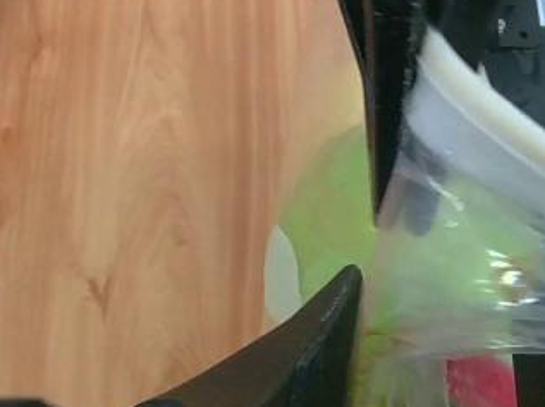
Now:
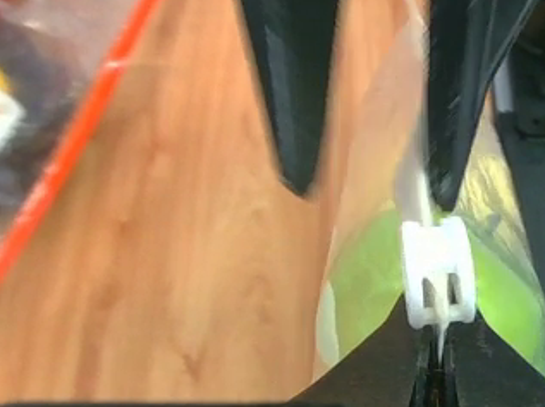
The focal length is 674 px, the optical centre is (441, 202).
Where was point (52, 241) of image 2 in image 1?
out of view
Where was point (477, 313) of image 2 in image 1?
moved
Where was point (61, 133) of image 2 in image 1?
out of view
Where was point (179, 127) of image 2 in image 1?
[68, 19]
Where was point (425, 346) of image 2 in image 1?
on the gripper
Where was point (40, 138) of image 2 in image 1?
out of view
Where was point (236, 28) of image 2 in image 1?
out of view
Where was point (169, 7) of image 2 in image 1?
out of view
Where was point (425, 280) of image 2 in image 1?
moved
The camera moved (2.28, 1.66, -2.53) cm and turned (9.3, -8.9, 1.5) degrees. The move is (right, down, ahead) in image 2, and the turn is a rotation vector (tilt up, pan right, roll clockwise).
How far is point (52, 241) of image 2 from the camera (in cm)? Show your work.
In image 1: out of view, so can't triangulate
Depth ≈ 44.3 cm
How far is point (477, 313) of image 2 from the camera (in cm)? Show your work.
In image 1: it moved, so can't triangulate
Depth ≈ 12.0 cm
